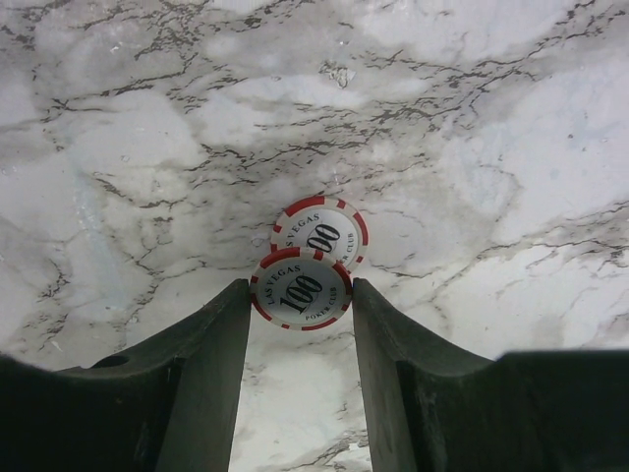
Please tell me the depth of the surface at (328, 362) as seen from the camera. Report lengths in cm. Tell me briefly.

About 19.3 centimetres from the camera.

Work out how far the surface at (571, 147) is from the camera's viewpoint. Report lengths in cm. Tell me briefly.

Maybe 15.6 centimetres.

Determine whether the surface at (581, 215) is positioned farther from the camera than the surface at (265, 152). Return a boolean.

True

